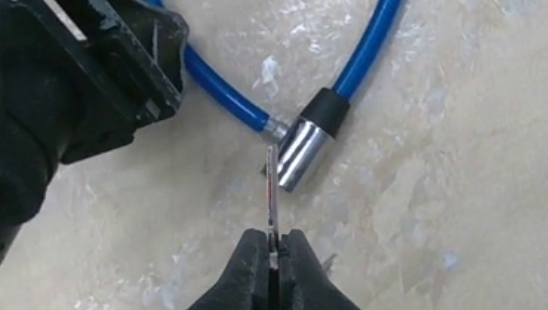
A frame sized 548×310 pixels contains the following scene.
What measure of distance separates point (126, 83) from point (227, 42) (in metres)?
0.104

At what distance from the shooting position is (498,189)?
0.347 m

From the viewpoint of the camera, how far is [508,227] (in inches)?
13.54

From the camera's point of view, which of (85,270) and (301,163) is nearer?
(301,163)

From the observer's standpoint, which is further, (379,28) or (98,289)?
(98,289)

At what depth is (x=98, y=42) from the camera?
0.945 ft

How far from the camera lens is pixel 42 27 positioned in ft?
0.866

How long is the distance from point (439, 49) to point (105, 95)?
18.5cm

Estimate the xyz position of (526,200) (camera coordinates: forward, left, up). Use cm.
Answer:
(34.3, -13.6, -2.5)

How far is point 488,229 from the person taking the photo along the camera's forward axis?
34.6 centimetres

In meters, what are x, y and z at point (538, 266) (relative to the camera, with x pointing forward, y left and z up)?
(0.338, -0.141, -0.059)

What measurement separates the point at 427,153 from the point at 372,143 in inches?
1.22

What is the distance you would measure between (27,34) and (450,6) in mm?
225

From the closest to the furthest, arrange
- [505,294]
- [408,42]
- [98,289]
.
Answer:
[505,294] < [408,42] < [98,289]

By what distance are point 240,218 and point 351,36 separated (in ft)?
0.406

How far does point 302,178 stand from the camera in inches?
14.06

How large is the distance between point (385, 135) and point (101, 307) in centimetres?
20.1

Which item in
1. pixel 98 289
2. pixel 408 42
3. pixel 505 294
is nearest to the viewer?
pixel 505 294

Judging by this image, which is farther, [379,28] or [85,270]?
[85,270]

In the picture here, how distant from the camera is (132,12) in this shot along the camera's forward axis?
0.324m

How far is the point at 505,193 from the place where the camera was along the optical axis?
0.346 m

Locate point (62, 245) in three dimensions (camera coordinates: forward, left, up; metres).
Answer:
(0.403, 0.132, -0.057)

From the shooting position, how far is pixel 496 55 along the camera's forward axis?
1.162ft
